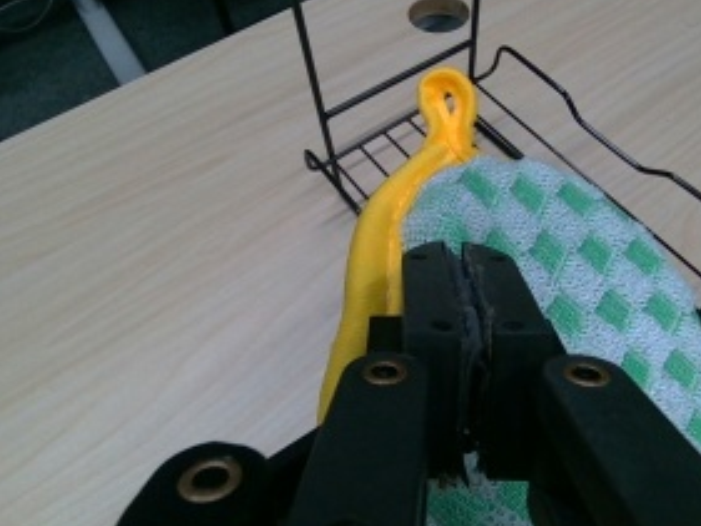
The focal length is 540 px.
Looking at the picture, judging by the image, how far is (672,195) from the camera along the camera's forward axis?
0.315m

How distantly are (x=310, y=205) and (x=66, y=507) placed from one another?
7.99 inches

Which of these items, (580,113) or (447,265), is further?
(580,113)

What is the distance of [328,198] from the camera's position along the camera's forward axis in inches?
13.67

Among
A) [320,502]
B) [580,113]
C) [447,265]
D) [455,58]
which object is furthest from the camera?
[455,58]

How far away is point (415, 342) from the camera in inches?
3.19

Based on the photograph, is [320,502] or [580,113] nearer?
[320,502]

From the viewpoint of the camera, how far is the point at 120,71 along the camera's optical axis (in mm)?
1390

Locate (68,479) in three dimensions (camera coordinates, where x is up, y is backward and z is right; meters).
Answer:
(-0.107, -0.280, -0.137)

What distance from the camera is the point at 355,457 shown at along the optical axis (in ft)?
0.191

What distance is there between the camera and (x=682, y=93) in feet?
1.169

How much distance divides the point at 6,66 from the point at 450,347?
174.3 cm

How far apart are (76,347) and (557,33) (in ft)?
1.290

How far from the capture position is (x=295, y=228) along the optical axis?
0.338 meters

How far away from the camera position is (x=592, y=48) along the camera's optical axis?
15.33 inches

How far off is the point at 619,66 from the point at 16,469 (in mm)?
448

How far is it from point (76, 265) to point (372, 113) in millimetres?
214

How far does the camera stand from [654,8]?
0.404 meters

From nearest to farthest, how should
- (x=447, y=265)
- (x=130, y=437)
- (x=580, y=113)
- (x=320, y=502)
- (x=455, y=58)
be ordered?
(x=320, y=502)
(x=447, y=265)
(x=130, y=437)
(x=580, y=113)
(x=455, y=58)

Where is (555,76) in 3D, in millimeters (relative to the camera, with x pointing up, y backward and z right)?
(136, -379, 149)

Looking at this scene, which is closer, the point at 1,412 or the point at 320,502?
the point at 320,502

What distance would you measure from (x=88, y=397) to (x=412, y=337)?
271mm

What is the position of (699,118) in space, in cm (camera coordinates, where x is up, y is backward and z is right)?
(9.9, -34.3, 23.7)
